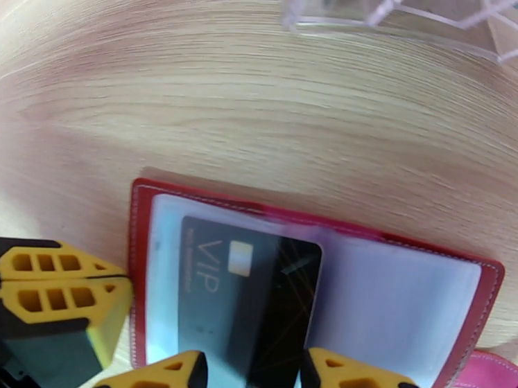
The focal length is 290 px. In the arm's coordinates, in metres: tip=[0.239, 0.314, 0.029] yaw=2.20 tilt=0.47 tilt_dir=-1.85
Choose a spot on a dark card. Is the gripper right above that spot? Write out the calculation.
Dark card: at (247, 281)
Spot straight below the gripper: (268, 341)
Offset right in the image ≈ -0.009 m
Offset up in the image ≈ 0.024 m
Image right, in the arm's axes = (cos(yaw), sin(yaw)) = (cos(2.20), sin(2.20)) = (-0.589, 0.808)
Image up, in the arm's axes = (-sin(yaw), cos(yaw)) = (-0.808, -0.589)
Move = offset right × image right + offset up × image up = -0.009 × (-0.589, 0.808) + 0.024 × (-0.808, -0.589) = (-0.014, -0.021) m
Goal = tip + move = (0.239, 0.314) + (-0.014, -0.021) = (0.225, 0.293) m
Distance to move = √((-0.014)² + (-0.021)²) = 0.025 m
Lined up (within 0.02 m)? 0.025 ≥ 0.02, so no
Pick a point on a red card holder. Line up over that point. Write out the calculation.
Red card holder: at (147, 189)
Spot straight below the gripper: (268, 341)
Offset right in the image ≈ -0.055 m
Offset up in the image ≈ 0.059 m
Image right, in the arm's axes = (cos(yaw), sin(yaw)) = (cos(2.20), sin(2.20)) = (-0.589, 0.808)
Image up, in the arm's axes = (-sin(yaw), cos(yaw)) = (-0.808, -0.589)
Move = offset right × image right + offset up × image up = -0.055 × (-0.589, 0.808) + 0.059 × (-0.808, -0.589) = (-0.015, -0.079) m
Goal = tip + move = (0.239, 0.314) + (-0.015, -0.079) = (0.224, 0.235) m
Distance to move = √((-0.015)² + (-0.079)²) = 0.080 m
Lined up before the move (within 0.02 m)? 0.080 ≥ 0.02, so no
